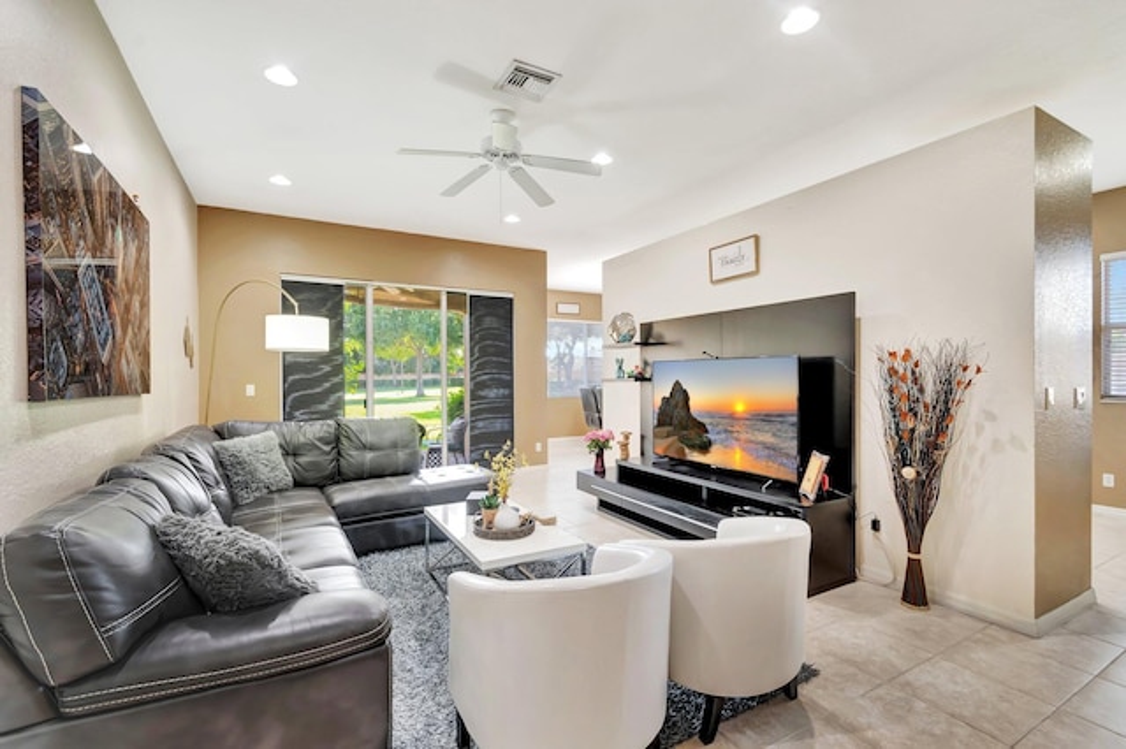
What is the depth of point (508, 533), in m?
2.62
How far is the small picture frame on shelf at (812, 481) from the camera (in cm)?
305.9
